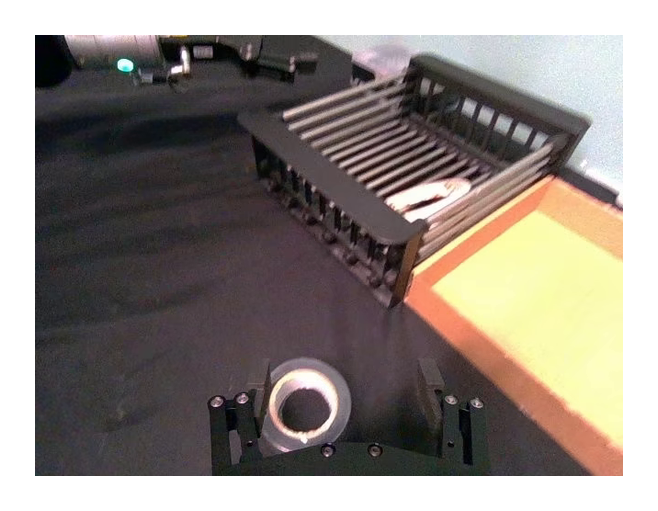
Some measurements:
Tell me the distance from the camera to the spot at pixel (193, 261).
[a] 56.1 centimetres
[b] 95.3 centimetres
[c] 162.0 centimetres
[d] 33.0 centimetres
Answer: [d] 33.0 centimetres
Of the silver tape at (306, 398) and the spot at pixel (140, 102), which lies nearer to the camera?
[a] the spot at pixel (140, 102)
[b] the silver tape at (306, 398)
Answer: [b] the silver tape at (306, 398)
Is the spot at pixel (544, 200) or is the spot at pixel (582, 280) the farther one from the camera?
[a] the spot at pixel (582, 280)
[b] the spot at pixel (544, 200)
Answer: [b] the spot at pixel (544, 200)
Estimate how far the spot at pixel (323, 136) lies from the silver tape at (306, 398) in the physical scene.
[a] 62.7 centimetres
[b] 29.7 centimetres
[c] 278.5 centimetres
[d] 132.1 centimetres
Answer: [b] 29.7 centimetres
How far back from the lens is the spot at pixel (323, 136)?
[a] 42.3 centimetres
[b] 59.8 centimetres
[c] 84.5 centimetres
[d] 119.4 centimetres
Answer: [a] 42.3 centimetres
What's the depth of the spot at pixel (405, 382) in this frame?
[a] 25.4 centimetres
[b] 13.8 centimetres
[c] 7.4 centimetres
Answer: [a] 25.4 centimetres
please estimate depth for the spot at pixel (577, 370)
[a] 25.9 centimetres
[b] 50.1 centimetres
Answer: [a] 25.9 centimetres
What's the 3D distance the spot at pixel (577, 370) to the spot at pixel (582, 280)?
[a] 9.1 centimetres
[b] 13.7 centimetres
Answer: [a] 9.1 centimetres
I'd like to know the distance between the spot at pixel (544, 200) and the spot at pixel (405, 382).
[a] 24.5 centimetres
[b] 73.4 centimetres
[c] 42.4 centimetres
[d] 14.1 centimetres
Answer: [a] 24.5 centimetres
